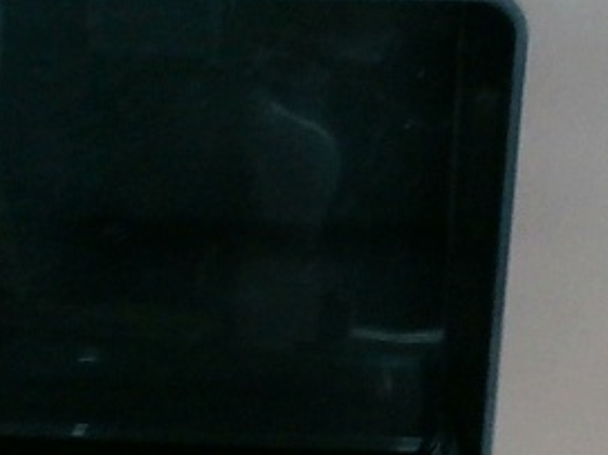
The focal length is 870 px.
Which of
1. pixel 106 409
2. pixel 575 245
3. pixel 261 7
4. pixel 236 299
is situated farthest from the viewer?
pixel 106 409

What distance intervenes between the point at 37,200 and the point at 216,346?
4.27 inches

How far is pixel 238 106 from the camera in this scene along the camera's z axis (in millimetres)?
379

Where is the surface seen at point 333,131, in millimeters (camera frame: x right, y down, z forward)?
(13, -42, 379)

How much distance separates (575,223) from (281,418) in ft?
0.567

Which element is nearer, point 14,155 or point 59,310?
point 14,155

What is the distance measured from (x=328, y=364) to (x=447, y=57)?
0.158 m

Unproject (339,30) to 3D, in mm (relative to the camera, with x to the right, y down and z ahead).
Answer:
(15, -83, 362)

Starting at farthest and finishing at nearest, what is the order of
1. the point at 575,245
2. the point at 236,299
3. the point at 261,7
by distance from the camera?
the point at 236,299 > the point at 575,245 > the point at 261,7

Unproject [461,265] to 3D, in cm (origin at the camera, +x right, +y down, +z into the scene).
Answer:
(6.8, 1.6, 37.1)

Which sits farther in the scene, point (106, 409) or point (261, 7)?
point (106, 409)

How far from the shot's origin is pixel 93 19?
37.2 centimetres

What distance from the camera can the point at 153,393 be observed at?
1.440 feet

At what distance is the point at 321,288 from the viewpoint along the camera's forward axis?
1.340ft

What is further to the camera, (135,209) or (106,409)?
(106,409)

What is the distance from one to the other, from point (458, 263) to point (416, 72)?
3.33 inches

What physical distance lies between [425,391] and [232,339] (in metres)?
0.097

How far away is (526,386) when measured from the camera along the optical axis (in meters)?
0.417

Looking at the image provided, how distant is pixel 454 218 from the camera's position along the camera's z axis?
1.264 ft

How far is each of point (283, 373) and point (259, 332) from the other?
0.024 meters

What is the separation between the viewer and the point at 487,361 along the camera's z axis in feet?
1.047

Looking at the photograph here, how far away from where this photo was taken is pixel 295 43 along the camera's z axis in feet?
1.202

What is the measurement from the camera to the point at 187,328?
1.390ft
